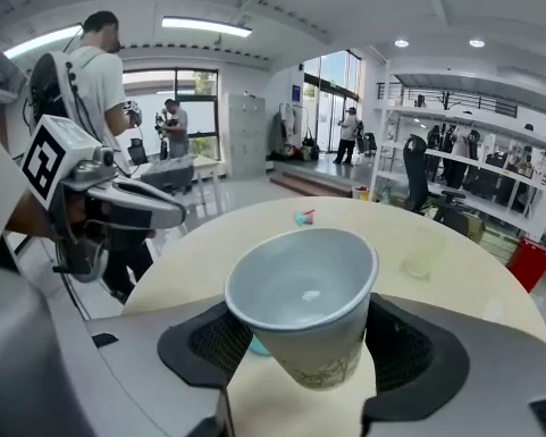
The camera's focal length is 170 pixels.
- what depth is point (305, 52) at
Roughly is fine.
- 250 centimeters
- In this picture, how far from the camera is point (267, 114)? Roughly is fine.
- 406 centimeters
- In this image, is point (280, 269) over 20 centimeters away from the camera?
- no
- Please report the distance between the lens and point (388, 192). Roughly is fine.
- 189 centimeters
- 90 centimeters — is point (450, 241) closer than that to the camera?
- yes
